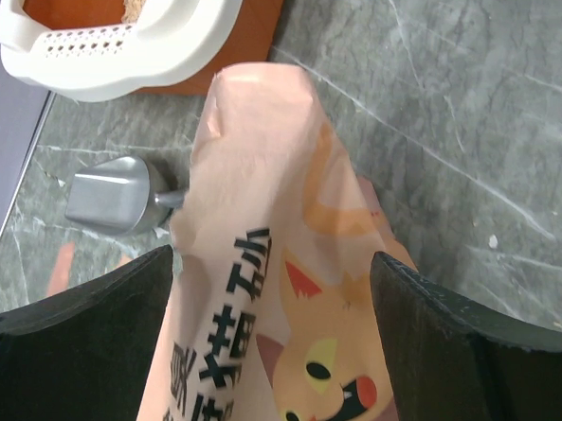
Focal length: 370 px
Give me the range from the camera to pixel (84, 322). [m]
Approximately 0.086 meters
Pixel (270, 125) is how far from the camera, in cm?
Approximately 16.4 centimeters
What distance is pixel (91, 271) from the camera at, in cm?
Approximately 41.6 centimeters
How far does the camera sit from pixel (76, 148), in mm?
Approximately 478 millimeters
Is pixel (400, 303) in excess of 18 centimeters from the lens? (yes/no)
No
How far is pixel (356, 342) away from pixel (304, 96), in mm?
Approximately 120 millimeters
